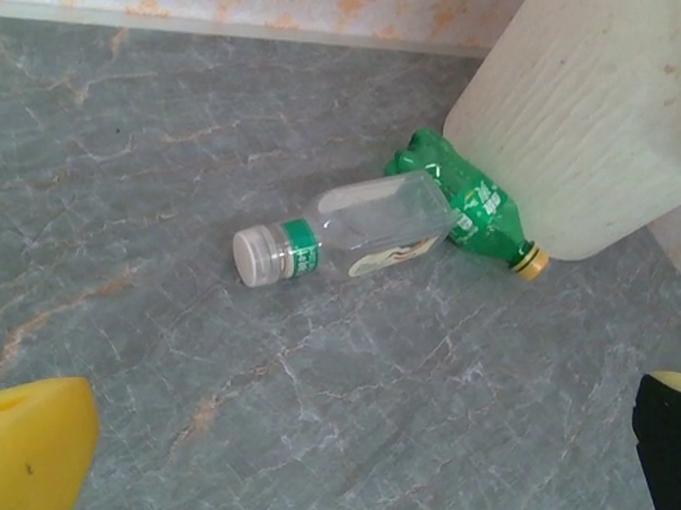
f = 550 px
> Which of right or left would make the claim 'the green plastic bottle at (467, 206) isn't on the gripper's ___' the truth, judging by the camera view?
Left
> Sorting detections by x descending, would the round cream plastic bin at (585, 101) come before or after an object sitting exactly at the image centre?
Before
